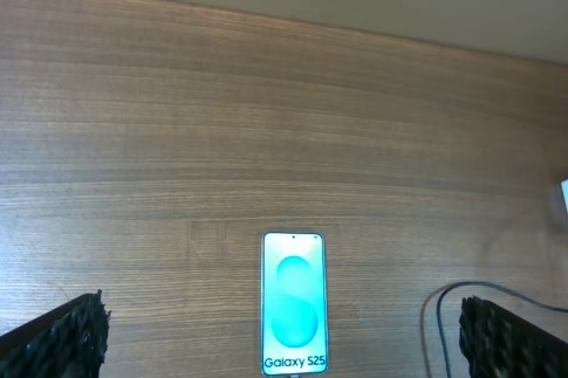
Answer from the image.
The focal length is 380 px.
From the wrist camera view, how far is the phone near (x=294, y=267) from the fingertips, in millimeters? 327
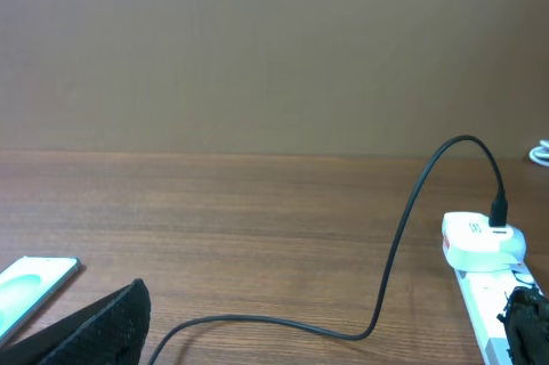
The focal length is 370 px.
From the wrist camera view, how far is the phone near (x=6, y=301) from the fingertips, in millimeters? 381
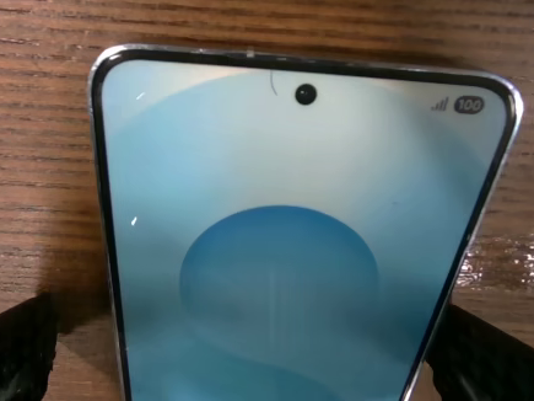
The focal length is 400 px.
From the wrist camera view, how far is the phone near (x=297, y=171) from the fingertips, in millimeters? 45
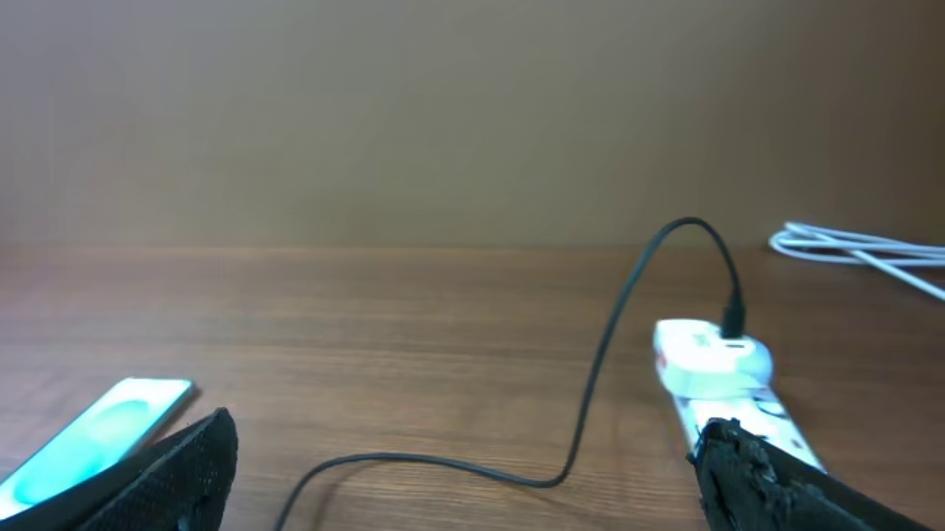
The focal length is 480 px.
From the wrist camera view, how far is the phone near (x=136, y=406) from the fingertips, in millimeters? 387
